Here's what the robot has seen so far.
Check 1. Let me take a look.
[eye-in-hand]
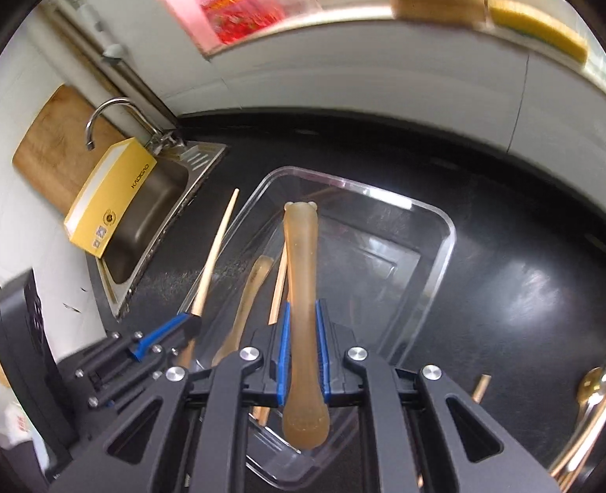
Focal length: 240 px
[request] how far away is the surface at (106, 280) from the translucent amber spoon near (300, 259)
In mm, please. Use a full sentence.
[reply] The 3D distance between the translucent amber spoon near (300, 259) and the surface at (106, 280) comes to 530mm.
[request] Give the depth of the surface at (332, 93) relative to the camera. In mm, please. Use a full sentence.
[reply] The camera sees the surface at (332, 93) at a depth of 272mm.
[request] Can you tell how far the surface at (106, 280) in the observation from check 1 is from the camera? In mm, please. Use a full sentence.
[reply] Measured from the camera, the surface at (106, 280) in the observation from check 1 is 410mm away.
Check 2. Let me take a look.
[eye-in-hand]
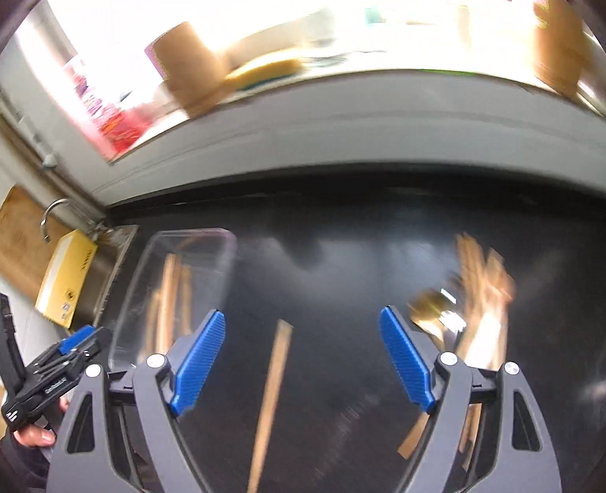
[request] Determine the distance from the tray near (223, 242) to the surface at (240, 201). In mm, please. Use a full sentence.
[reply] The tray near (223, 242) and the surface at (240, 201) sit about 116mm from each other.
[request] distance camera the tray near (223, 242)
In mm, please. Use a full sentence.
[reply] The camera is separated from the tray near (223, 242) by 334mm.
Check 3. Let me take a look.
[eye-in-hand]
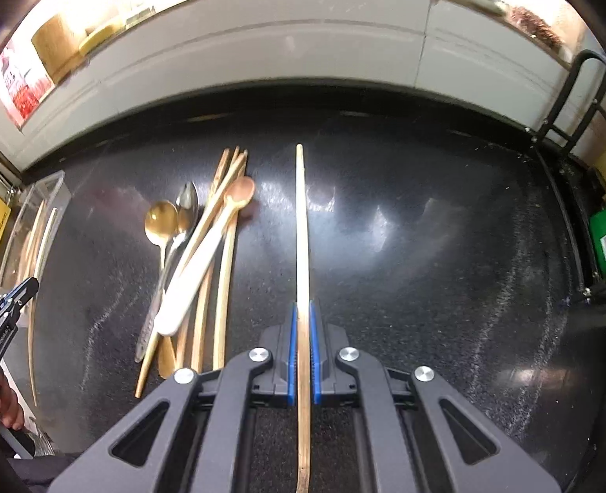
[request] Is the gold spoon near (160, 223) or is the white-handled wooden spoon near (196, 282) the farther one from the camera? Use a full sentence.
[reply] Between the gold spoon near (160, 223) and the white-handled wooden spoon near (196, 282), the more distant from the lens is the gold spoon.
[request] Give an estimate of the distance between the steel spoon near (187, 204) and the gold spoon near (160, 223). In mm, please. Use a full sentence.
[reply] The real-world distance between the steel spoon near (187, 204) and the gold spoon near (160, 223) is approximately 32mm.
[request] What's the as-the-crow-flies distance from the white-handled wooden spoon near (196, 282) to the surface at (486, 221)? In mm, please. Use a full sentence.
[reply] A straight line from the white-handled wooden spoon near (196, 282) to the surface at (486, 221) would be 265mm long.
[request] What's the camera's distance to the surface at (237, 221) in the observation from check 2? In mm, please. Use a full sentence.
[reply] The surface at (237, 221) in the observation from check 2 lies at roughly 395mm from the camera.
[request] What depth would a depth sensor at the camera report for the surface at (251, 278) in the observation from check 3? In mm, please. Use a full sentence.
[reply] The estimated depth of the surface at (251, 278) in the observation from check 3 from the camera is 180mm.
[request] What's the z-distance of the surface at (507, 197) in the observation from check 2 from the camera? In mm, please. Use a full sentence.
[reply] The surface at (507, 197) in the observation from check 2 lies at roughly 251mm from the camera.
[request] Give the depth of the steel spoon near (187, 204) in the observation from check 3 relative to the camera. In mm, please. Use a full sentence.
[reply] The depth of the steel spoon near (187, 204) in the observation from check 3 is 196mm.
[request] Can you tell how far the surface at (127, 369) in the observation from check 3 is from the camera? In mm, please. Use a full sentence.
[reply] As far as I can tell, the surface at (127, 369) in the observation from check 3 is 151mm from the camera.
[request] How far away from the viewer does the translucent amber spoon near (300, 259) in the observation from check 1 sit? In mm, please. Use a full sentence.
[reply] The translucent amber spoon near (300, 259) in the observation from check 1 appears at a camera distance of 132mm.
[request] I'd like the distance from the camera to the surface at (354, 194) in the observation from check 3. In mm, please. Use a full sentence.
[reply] From where the picture was taken, the surface at (354, 194) in the observation from check 3 is about 206mm away.
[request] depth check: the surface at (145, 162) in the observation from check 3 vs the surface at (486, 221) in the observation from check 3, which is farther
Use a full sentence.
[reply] Of the surface at (145, 162) in the observation from check 3 and the surface at (486, 221) in the observation from check 3, the more distant from the viewpoint is the surface at (145, 162) in the observation from check 3.
